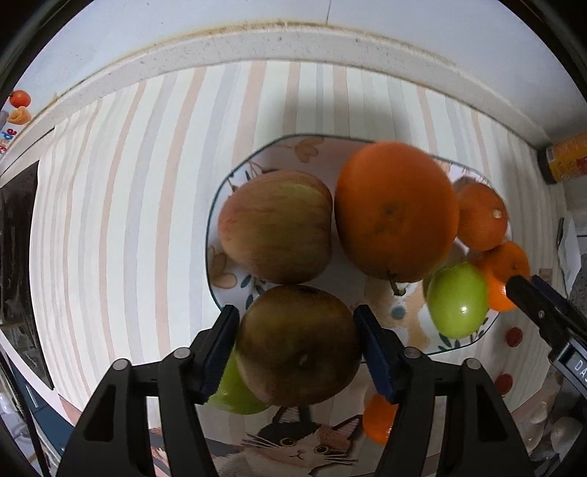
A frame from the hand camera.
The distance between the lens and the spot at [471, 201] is 12.6 centimetres.
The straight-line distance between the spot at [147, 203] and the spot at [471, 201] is 26.4 centimetres.
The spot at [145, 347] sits 16.3 centimetres from the camera.
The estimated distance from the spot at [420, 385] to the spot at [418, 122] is 22.5 centimetres.
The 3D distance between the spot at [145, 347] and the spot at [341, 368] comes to 18.5 centimetres.
